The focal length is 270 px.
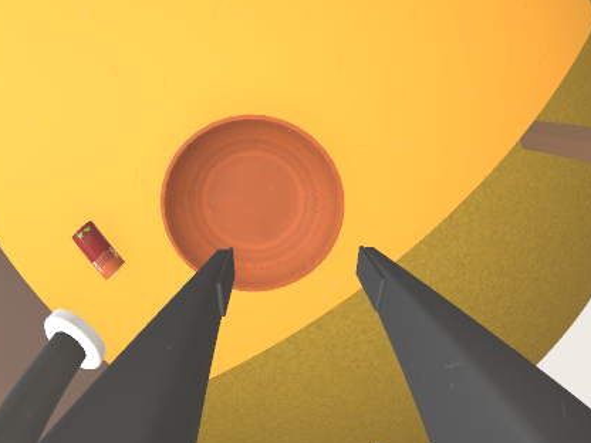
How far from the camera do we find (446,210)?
23.3 cm

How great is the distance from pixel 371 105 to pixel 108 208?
0.24 meters

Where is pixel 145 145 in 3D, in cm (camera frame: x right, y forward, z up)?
(-11.9, 18.4, 5.9)

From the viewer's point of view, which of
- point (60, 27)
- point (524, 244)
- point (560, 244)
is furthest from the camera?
point (560, 244)

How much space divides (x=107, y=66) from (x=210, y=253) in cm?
18.2

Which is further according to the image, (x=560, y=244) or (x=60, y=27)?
(x=560, y=244)

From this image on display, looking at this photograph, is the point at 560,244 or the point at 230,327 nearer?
the point at 230,327

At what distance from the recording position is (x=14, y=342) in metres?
0.31

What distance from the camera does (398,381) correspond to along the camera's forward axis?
5.800 ft

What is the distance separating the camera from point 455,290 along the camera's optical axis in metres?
1.50

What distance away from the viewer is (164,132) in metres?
0.18

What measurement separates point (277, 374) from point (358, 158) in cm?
172.5

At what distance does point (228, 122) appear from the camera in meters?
0.16

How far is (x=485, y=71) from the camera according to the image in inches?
7.47

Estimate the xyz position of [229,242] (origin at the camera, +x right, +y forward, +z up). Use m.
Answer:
(-0.053, 0.213, -0.017)

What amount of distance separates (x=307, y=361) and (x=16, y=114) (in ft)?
5.74

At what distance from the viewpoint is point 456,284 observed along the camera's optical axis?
4.870ft
